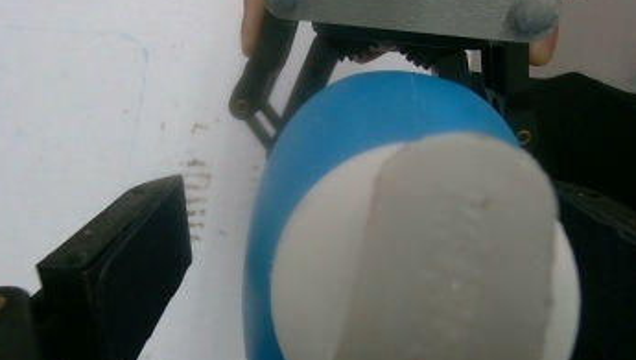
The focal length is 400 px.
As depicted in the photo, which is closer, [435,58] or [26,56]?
[435,58]

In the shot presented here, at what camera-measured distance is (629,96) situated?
0.485 m

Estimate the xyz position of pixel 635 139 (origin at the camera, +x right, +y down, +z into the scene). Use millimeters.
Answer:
(363, -47, 455)

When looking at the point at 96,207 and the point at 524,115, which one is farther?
the point at 96,207

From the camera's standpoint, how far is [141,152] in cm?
36.5

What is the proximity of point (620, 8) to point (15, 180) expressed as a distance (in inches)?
62.03

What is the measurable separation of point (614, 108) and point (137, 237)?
1.845ft

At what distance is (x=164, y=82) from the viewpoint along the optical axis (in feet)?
1.220

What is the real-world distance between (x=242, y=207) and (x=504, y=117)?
0.850ft

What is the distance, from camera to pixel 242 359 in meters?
0.341

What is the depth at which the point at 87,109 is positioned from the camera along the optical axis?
372mm

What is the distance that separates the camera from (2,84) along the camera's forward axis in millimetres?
378

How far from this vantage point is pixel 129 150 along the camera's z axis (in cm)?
36.5

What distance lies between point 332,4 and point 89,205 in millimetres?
341

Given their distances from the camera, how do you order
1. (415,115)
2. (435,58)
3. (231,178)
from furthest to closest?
(231,178) → (435,58) → (415,115)

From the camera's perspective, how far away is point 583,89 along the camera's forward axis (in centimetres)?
48.3

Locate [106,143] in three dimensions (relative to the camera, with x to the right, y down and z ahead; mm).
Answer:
(-197, -34, 367)
